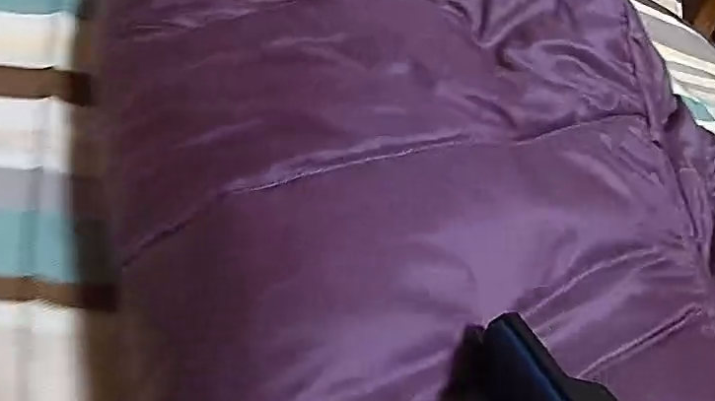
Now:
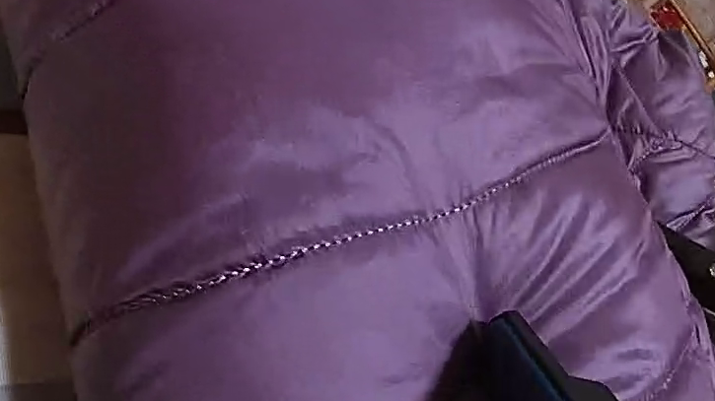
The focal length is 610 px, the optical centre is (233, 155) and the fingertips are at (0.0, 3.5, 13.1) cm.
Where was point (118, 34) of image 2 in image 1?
[209, 254]
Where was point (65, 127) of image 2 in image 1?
[152, 329]
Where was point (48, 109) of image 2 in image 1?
[142, 313]
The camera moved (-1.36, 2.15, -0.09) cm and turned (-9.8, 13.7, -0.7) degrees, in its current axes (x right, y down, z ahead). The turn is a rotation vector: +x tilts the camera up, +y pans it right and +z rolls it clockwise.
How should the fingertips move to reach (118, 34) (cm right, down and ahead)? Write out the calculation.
In image 1: (209, 254)
Lens distortion: small
Without the rotation = (209, 254) rotated by (9.8, -13.7, 0.7) degrees = (59, 149)
Parallax in y = 149 - 34 = 115 px
Pixels from centre = 149 - 155 = -6 px
Depth = (focal length × move down - pixels from centre × move ahead) / parallax = (610 × 2.15 - (-6) × (-0.09)) / 115 = (1311.5 - 0.54) / 115 = 1310.96 / 115 = 11.4 cm
Right of the camera = (x - centre x) × depth / focal length = (118 - 233) × 11.4 / 610 = -2.1 cm
Down from the camera = (y - centre y) × depth / focal length = (34 - 155) × 11.4 / 610 = -2.3 cm
From the fingertips = (right, down, depth) - fingertips = (-2.1, -2.3, 11.4) - (0.0, 3.5, 13.1) = (-2.1, -5.8, -1.7) cm
If I closed now, would that point be between the fingertips? no
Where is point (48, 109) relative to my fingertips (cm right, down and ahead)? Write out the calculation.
In image 1: (142, 313)
Lens distortion: small
Without the rotation = (142, 313) rotated by (9.8, -13.7, 0.7) degrees = (-12, 210)
Parallax in y = 210 - 109 = 101 px
Pixels from centre = 210 - 155 = 55 px
Depth = (focal length × move down - pixels from centre × move ahead) / parallax = (610 × 2.15 - 55 × (-0.09)) / 101 = (1311.5 - (-4.95)) / 101 = 1316.45 / 101 = 13.0 cm
Right of the camera ≈ -4.1 cm
Down from the camera ≈ -1.0 cm
From the fingertips = (right, down, depth) - fingertips = (-4.1, -1.0, 13.0) - (0.0, 3.5, 13.1) = (-4.1, -4.5, -0.1) cm
If I closed now, would that point be between the fingertips? no
